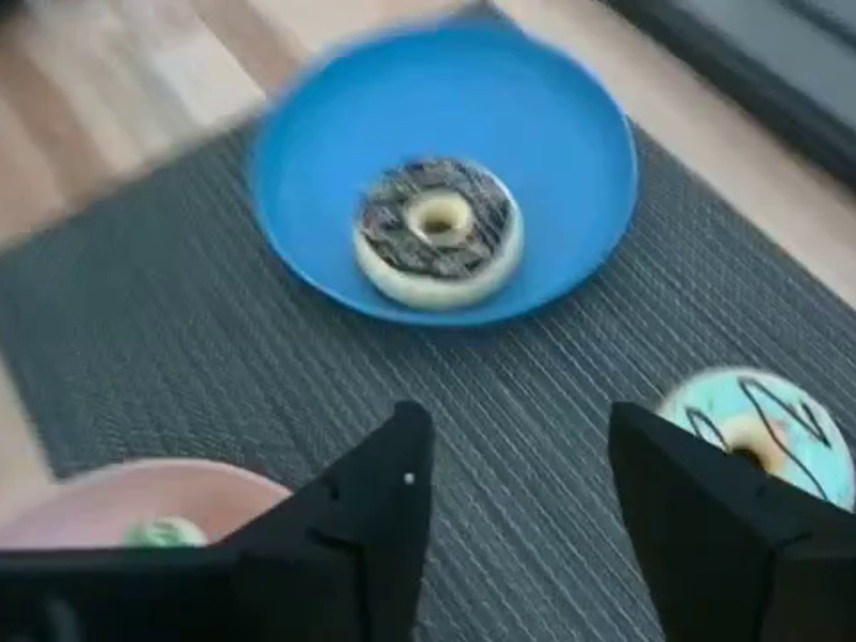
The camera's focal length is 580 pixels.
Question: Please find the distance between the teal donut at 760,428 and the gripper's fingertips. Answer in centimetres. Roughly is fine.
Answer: 17 cm.

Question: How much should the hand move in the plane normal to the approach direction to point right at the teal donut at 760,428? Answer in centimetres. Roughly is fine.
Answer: 11 cm to the right / 7 cm down.

